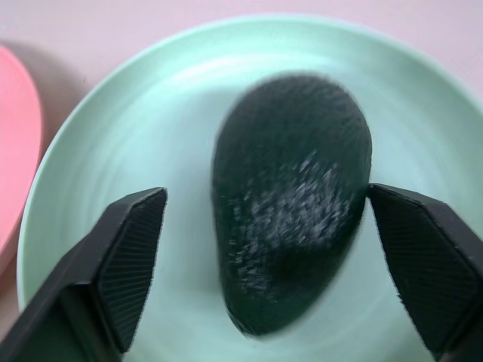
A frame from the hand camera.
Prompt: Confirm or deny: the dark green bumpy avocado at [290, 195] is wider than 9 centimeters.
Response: No.

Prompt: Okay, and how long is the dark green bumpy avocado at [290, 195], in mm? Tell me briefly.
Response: In real life, the dark green bumpy avocado at [290, 195] is about 83 millimeters long.

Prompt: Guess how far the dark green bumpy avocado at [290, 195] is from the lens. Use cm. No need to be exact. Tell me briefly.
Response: The z-distance from the camera to the dark green bumpy avocado at [290, 195] is 8 centimeters.

